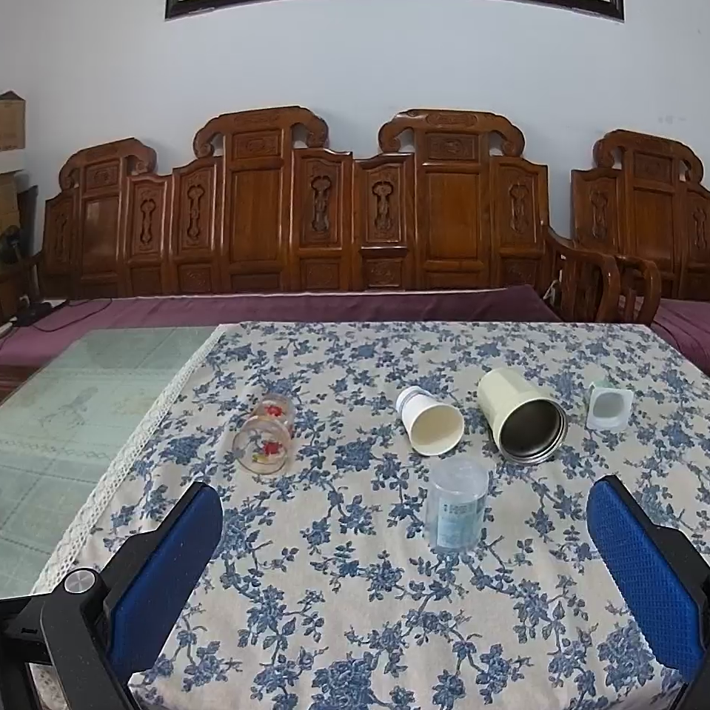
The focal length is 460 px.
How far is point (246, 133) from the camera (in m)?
1.457
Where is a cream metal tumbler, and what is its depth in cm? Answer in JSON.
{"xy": [520, 416], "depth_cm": 54.9}
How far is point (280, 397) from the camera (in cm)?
67.8
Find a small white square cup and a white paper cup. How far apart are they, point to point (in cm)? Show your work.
Small white square cup: pixel (608, 408), depth ~ 59.9 cm
White paper cup: pixel (432, 422), depth ~ 54.7 cm
Gap across the image ~ 25.6 cm
Depth gap = 59.9 - 54.7 = 5.2 cm
Straight-line distance = sqrt(gap across the image**2 + depth gap**2) = sqrt(25.6**2 + 5.2**2) = 26.1 cm
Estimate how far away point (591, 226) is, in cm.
156.4
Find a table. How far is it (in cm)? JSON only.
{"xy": [376, 628], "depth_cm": 33.1}
